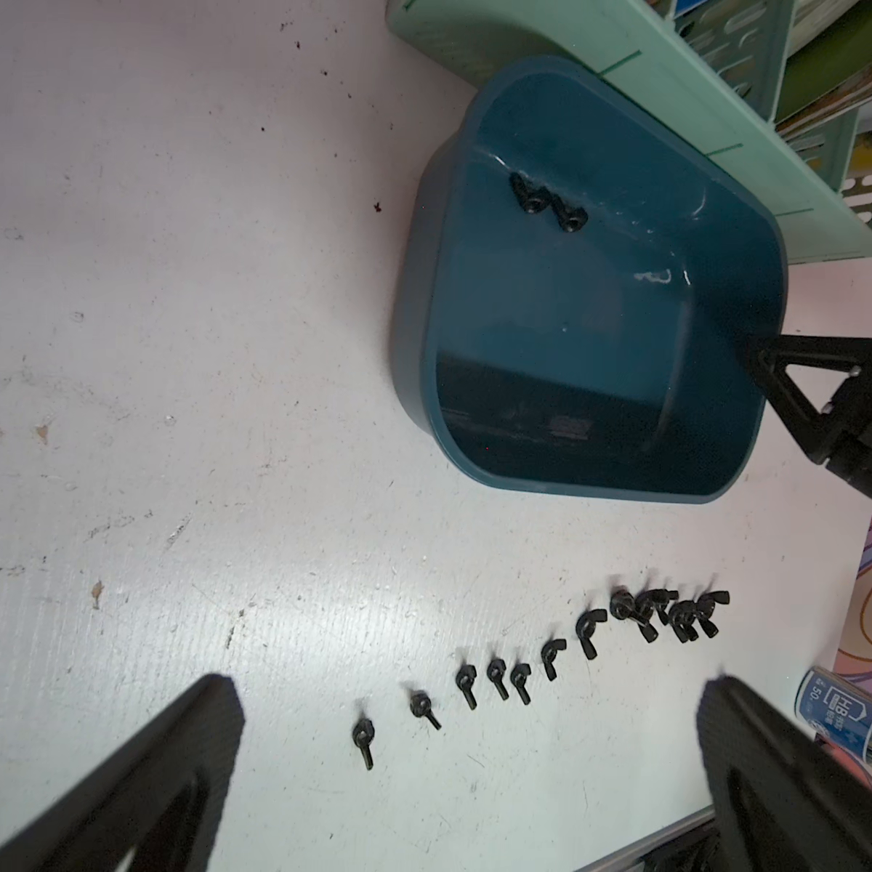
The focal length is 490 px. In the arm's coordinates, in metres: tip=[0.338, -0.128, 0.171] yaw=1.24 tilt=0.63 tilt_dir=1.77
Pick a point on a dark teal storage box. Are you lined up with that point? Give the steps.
Dark teal storage box: at (574, 383)
Where the gripper would land, going straight down: (286, 496)
Offset right in the picture ≈ 0.170 m
Offset up in the picture ≈ 0.043 m
Picture right, in the arm's axes = (cos(yaw), sin(yaw)) = (cos(1.24), sin(1.24)) = (0.325, 0.946)
Picture up, in the arm's axes = (-sin(yaw), cos(yaw)) = (-0.946, 0.325)
Move = offset right × picture right + offset up × picture up = 0.170 × (0.325, 0.946) + 0.043 × (-0.946, 0.325) = (0.015, 0.175) m
Goal = tip + move = (0.338, -0.128) + (0.015, 0.175) = (0.353, 0.047) m
Distance to move = √(0.015² + 0.175²) = 0.176 m
Lined up (within 0.02 m)? 0.176 ≥ 0.02, so no
